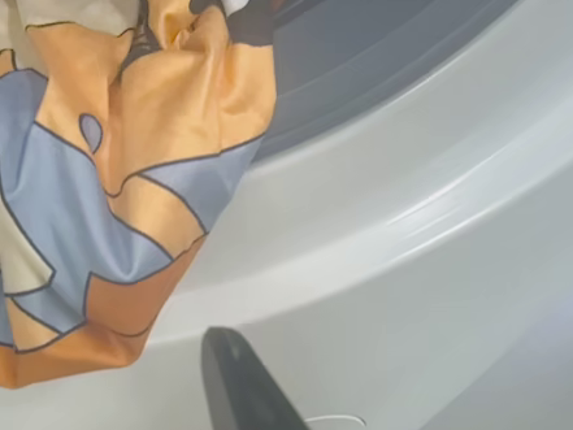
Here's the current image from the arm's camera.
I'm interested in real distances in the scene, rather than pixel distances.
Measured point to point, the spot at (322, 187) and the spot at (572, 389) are 560 mm apart.
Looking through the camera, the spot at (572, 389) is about 738 mm away.
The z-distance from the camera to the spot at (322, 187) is 281 mm.
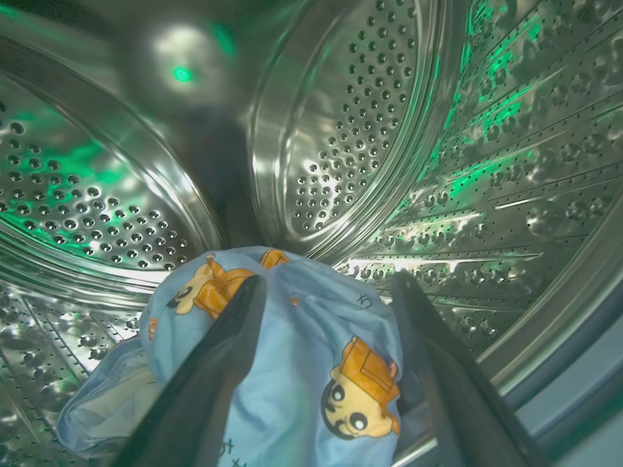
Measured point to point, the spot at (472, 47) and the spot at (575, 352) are 259 mm apart.
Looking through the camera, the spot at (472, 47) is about 261 mm away.
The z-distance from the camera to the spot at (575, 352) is 117 mm.
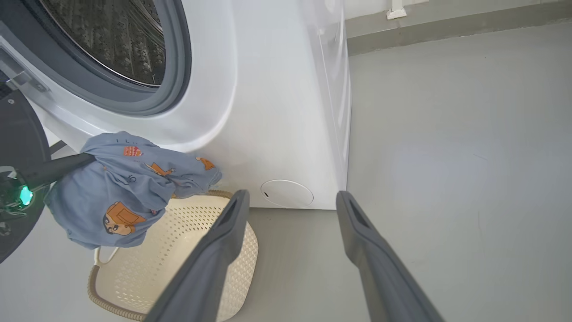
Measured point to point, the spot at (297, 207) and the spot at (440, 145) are 358 mm apart.
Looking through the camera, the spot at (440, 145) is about 497 mm away.
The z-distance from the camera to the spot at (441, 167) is 462 mm.
